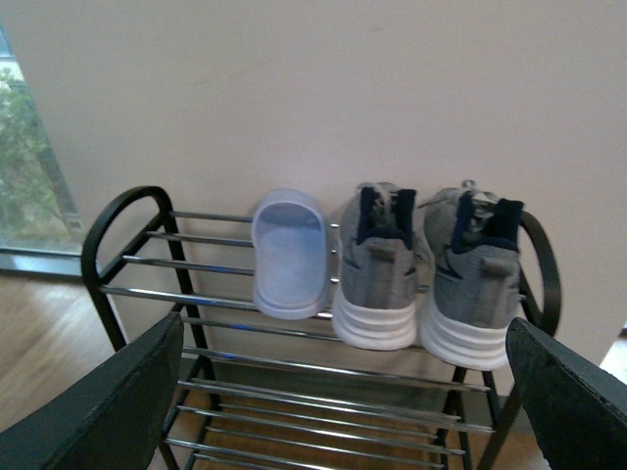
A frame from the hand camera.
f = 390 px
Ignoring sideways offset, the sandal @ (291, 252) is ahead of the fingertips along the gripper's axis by 13.7 in.
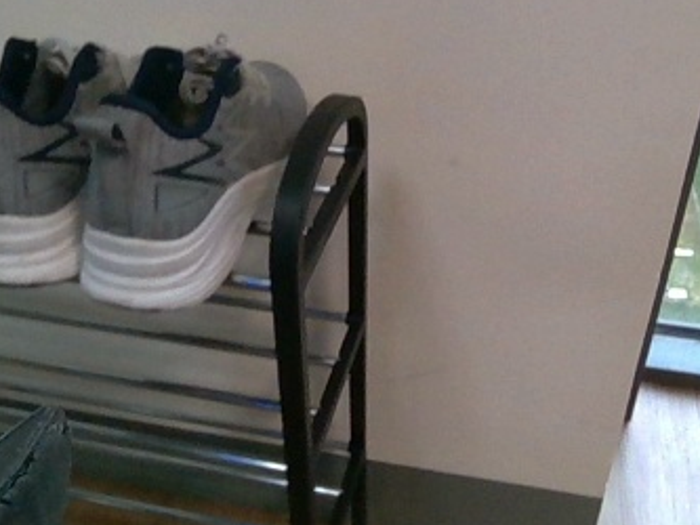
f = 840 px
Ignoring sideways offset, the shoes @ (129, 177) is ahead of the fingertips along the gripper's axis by 13.2 in.
